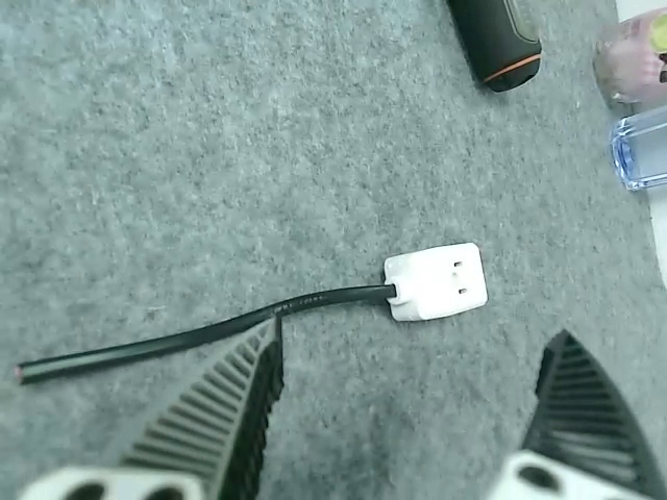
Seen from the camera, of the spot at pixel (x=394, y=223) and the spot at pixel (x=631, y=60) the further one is the spot at pixel (x=631, y=60).
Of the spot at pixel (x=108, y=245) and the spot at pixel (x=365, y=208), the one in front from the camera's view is the spot at pixel (x=108, y=245).
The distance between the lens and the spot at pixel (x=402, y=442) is 19.8 cm.
